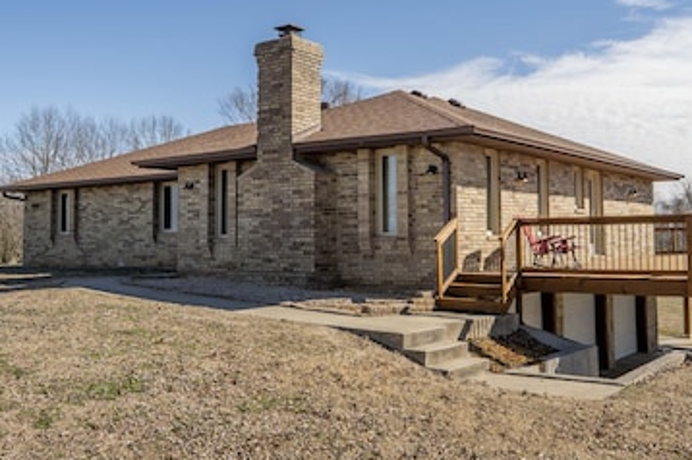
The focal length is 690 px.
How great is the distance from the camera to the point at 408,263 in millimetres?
12842

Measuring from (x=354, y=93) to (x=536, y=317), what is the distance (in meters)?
29.3

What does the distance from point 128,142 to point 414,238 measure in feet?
136

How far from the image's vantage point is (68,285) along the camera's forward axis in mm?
15266

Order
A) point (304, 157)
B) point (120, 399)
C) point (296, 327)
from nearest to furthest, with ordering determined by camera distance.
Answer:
point (120, 399) < point (296, 327) < point (304, 157)

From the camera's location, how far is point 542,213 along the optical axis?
14.8 m

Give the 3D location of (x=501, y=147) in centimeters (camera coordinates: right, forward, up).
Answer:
(304, 1331, 161)

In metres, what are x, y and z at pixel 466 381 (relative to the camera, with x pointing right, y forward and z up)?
(1.46, 8.46, -1.80)

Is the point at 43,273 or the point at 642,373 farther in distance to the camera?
the point at 43,273

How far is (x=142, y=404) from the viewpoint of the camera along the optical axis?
6.31m

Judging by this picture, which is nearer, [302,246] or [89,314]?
[89,314]

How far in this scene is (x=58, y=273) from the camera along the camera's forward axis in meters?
19.7

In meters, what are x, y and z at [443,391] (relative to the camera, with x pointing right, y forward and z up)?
(1.06, 7.64, -1.73)

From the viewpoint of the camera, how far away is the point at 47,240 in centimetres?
2310

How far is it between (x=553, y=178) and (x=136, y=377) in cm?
1100

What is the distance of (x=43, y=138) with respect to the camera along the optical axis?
4894 centimetres

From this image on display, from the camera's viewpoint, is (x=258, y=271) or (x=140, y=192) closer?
(x=258, y=271)

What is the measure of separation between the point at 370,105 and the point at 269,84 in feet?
8.53

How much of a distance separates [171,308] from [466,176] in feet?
18.2

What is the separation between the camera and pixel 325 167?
14.2 meters

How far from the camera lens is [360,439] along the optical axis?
5.90 metres

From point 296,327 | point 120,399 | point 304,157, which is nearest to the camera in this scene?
point 120,399

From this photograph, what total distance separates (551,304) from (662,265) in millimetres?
2133
